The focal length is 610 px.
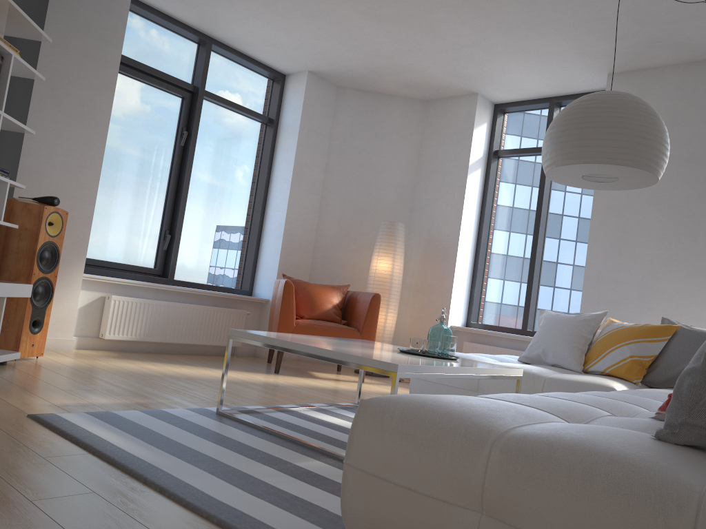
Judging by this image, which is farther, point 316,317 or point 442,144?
point 442,144

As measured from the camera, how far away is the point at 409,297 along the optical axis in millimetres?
6474

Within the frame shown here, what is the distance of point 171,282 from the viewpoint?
5.68 metres

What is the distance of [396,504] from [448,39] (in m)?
4.52

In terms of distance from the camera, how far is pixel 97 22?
468 cm

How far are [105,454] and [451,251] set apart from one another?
4562mm

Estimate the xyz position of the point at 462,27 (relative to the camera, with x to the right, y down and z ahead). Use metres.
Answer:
(0.88, -1.92, 4.93)

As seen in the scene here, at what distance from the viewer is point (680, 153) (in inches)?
194

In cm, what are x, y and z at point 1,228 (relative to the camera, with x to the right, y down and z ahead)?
(-227, -23, 395)

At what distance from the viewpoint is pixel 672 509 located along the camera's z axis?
111 centimetres

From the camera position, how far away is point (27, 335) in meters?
3.91

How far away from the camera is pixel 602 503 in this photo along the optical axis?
118cm

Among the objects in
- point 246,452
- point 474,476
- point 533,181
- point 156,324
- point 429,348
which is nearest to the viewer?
point 474,476

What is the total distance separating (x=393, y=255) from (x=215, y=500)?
4393 mm

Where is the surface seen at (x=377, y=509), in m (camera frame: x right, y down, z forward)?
(0.06, 0.61, 1.51)

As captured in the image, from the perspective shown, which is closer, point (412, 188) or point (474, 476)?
point (474, 476)

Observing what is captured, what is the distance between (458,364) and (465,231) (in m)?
3.51

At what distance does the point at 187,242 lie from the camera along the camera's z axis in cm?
592

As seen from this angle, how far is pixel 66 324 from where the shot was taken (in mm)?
4647

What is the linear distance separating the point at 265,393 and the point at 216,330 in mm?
1873

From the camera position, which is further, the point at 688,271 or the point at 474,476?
the point at 688,271

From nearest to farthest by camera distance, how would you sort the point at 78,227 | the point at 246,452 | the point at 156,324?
1. the point at 246,452
2. the point at 78,227
3. the point at 156,324

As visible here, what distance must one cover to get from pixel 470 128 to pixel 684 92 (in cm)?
198
